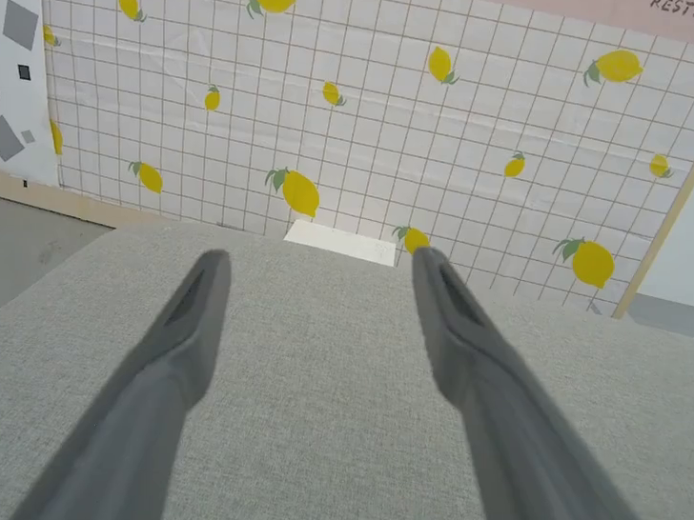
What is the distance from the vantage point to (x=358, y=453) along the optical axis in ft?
0.89

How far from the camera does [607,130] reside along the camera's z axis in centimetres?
85.2

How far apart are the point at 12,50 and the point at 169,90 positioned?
37.0 centimetres

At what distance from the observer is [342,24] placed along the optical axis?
32.27 inches

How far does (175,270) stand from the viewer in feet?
1.32

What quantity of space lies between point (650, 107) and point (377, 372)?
2.557 ft

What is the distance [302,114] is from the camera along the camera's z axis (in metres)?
0.91

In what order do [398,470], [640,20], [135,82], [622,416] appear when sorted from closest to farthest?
[398,470]
[622,416]
[640,20]
[135,82]

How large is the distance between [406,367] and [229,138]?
2.470 feet

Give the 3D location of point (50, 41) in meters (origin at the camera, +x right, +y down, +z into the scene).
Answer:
(-0.622, -0.460, 0.895)

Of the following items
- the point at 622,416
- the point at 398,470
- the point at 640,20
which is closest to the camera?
the point at 398,470

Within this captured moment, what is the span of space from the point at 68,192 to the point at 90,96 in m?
0.27

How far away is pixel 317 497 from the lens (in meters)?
0.24

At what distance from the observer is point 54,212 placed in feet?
3.72

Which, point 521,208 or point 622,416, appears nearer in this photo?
point 622,416

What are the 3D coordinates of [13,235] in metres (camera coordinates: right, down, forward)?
(-0.783, -0.056, 1.025)

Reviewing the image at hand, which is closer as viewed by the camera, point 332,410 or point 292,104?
point 332,410

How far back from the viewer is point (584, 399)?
347mm

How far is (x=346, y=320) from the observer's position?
14.93 inches

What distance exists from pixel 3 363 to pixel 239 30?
75.9cm

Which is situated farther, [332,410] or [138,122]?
[138,122]

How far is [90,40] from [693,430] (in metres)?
1.09

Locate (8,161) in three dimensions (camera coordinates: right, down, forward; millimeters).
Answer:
(-831, -242, 1057)
